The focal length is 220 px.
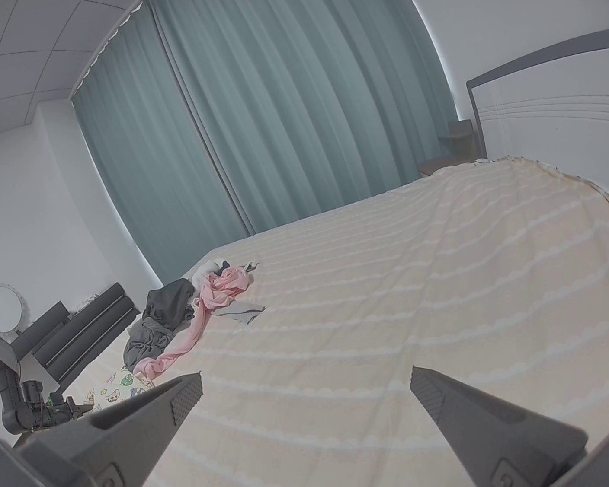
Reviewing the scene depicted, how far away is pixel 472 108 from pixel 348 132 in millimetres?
763

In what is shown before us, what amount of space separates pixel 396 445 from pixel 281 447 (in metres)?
0.155

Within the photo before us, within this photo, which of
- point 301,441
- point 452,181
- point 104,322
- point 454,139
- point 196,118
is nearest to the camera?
point 301,441

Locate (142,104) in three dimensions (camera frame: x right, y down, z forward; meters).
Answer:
(-1.446, -1.289, 1.576)

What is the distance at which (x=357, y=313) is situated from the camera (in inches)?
17.39

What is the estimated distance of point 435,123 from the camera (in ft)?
4.220

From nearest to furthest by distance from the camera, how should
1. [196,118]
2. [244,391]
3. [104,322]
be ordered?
[244,391], [196,118], [104,322]

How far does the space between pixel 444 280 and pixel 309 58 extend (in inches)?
60.80

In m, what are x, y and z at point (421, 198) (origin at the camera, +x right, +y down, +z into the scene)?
(0.447, -0.179, 0.799)

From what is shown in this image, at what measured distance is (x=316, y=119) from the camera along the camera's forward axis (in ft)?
4.609

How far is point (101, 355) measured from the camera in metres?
0.741

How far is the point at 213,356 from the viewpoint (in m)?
0.487

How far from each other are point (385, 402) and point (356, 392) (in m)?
0.048

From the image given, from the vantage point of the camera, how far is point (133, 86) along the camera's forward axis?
1509mm

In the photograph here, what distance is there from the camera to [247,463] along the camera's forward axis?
0.224m

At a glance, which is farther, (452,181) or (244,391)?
(452,181)

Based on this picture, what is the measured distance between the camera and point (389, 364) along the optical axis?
302mm

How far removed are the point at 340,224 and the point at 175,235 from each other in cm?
182.8

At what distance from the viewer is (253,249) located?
4.082 feet

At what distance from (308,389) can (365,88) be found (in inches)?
62.37

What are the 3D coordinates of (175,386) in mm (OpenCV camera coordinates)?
(-48, 52, 66)

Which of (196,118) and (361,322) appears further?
(196,118)

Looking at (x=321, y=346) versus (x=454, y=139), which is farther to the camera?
(x=454, y=139)
